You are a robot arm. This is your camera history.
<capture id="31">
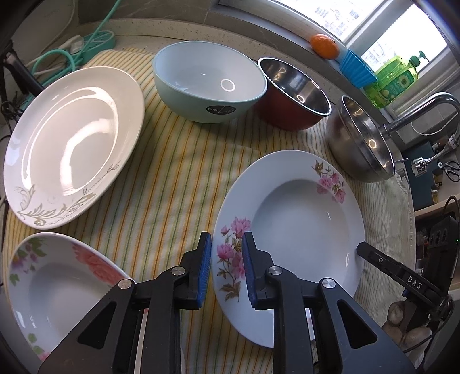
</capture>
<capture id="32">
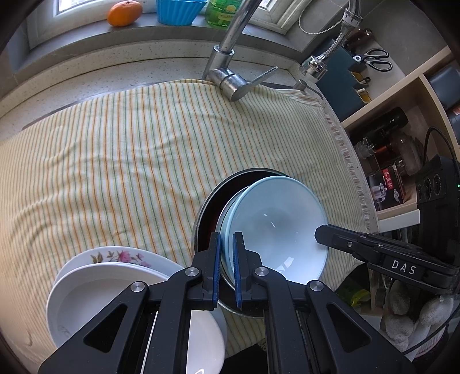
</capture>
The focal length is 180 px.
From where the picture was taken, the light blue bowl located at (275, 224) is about 15.9 cm away.
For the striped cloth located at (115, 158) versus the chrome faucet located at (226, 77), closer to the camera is the striped cloth.
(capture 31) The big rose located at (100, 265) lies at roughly 8.9 cm from the camera.
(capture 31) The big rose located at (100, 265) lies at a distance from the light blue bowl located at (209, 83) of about 19.3 cm.
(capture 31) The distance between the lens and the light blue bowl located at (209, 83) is 16.4 cm.
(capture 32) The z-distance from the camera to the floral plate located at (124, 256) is 13.8 cm.
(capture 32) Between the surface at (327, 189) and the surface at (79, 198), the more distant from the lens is the surface at (327, 189).
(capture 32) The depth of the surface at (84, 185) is 15.6 cm.
